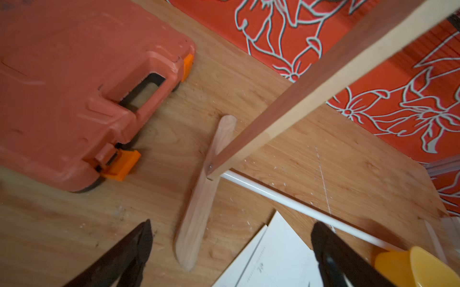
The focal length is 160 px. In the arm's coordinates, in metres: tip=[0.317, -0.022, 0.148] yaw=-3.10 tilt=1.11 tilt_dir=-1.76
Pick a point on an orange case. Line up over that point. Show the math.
Orange case: at (80, 51)
Going straight down, the gripper lands at: (190, 241)
Error right in the image ≈ -0.164 m
Error up in the image ≈ 0.175 m
Image right, in the arm's axes = (cos(yaw), sin(yaw)) = (cos(-3.10), sin(-3.10)) = (-0.999, -0.042)
Image up, in the arm's axes = (-sin(yaw), cos(yaw)) = (0.042, -0.999)
Move = error right × image right + error up × image up = -0.164 × (-0.999, -0.042) + 0.175 × (0.042, -0.999) = (0.171, -0.168) m
Goal = tip + move = (0.317, -0.022) + (0.171, -0.168) = (0.488, -0.190) m
Length of the move = √(0.171² + (-0.168)²) = 0.240 m
Lined up before moving (within 0.02 m)? 0.240 ≥ 0.02, so no
